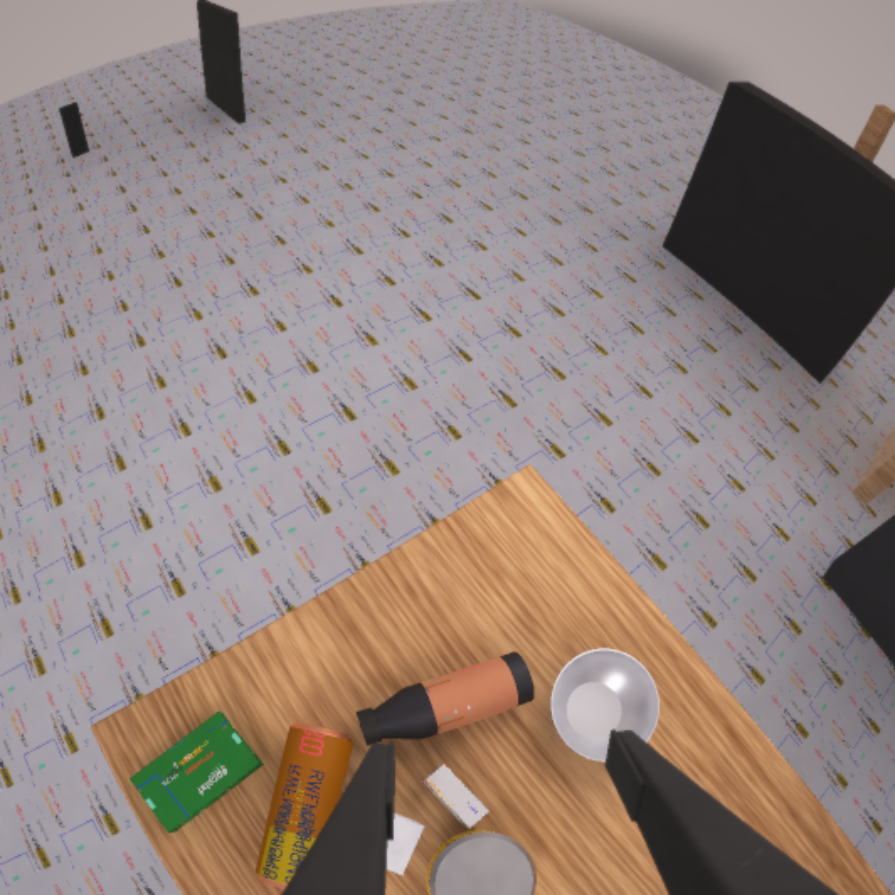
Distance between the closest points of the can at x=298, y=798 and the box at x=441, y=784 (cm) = 6.1
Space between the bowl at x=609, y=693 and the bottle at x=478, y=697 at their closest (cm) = 1.4
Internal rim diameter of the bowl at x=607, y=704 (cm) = 9.9
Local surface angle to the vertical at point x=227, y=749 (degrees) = 90
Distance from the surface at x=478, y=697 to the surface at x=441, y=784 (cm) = 7.9
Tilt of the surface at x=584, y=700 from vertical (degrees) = 90
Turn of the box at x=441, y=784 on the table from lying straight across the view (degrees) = 48
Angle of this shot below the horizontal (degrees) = 55
